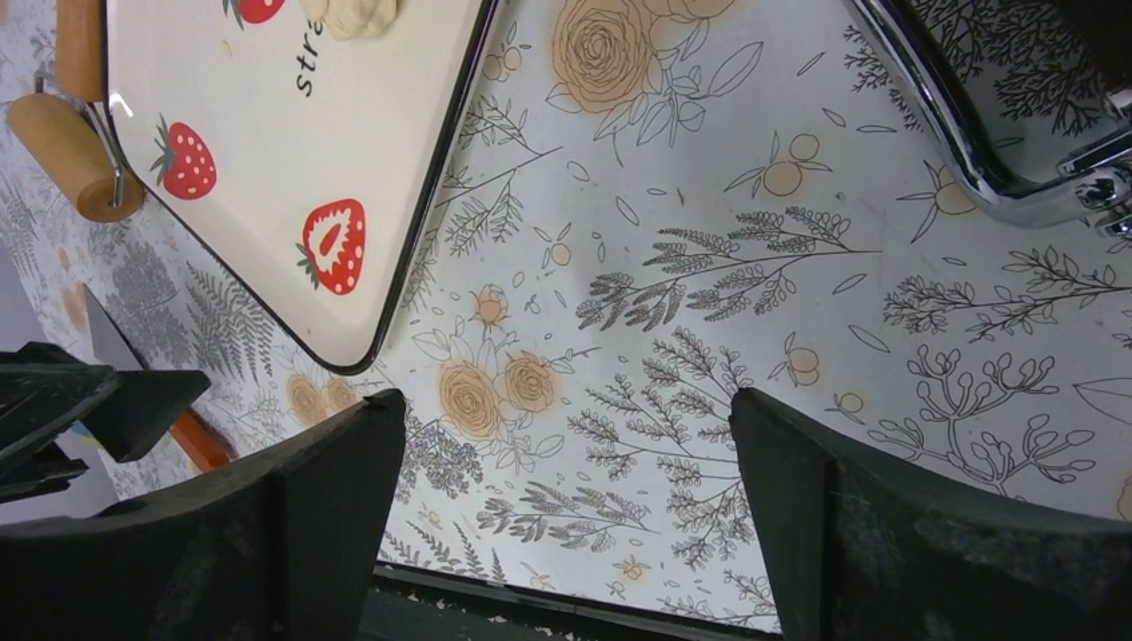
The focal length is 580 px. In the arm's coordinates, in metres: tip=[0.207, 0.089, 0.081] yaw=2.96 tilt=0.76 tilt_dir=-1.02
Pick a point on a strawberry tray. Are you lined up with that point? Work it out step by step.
Strawberry tray: pixel (285, 126)
Where the gripper would land if it went straight down: (684, 316)
Error right in the picture ≈ -0.220 m
Error up in the picture ≈ 0.068 m
Picture right, in the arm's axes = (cos(yaw), sin(yaw)) = (cos(2.96), sin(2.96)) = (-0.984, 0.181)
Picture up, in the arm's axes = (-sin(yaw), cos(yaw)) = (-0.181, -0.984)
Move = error right × picture right + error up × picture up = -0.220 × (-0.984, 0.181) + 0.068 × (-0.181, -0.984) = (0.204, -0.107) m
Goal = tip + move = (0.207, 0.089) + (0.204, -0.107) = (0.411, -0.018) m
Length of the move = √(0.204² + (-0.107)²) = 0.230 m
Lined up (within 0.02 m)? 0.230 ≥ 0.02, so no
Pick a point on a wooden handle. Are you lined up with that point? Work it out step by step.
Wooden handle: pixel (80, 40)
Where the gripper would land if it went straight down: (684, 316)
Error right in the picture ≈ -0.375 m
Error up in the picture ≈ 0.117 m
Picture right, in the arm's axes = (cos(yaw), sin(yaw)) = (cos(2.96), sin(2.96)) = (-0.984, 0.181)
Picture up, in the arm's axes = (-sin(yaw), cos(yaw)) = (-0.181, -0.984)
Move = error right × picture right + error up × picture up = -0.375 × (-0.984, 0.181) + 0.117 × (-0.181, -0.984) = (0.348, -0.183) m
Goal = tip + move = (0.207, 0.089) + (0.348, -0.183) = (0.555, -0.094) m
Length of the move = √(0.348² + (-0.183)²) = 0.393 m
Lined up (within 0.02 m)? 0.393 ≥ 0.02, so no
